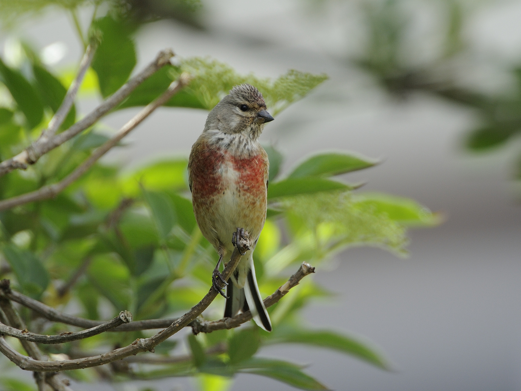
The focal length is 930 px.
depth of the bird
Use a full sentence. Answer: The estimated depth of the bird from the camera is 0.464 metres.
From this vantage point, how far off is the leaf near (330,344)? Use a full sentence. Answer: The z-distance from the camera to the leaf near (330,344) is 0.569 metres.
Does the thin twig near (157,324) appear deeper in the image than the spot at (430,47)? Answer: No
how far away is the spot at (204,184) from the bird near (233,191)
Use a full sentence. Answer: The 3D distance between the bird near (233,191) and the spot at (204,184) comes to 0.019 metres.
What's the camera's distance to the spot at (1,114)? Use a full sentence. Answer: The camera sees the spot at (1,114) at a depth of 0.524 metres.
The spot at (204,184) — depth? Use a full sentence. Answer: Looking through the camera, the spot at (204,184) is about 0.475 metres away.
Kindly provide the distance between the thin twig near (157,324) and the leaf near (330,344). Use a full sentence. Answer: From the thin twig near (157,324) to the leaf near (330,344) it is 0.179 metres.
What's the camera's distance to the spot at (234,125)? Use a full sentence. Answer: The spot at (234,125) has a depth from the camera of 0.490 metres.
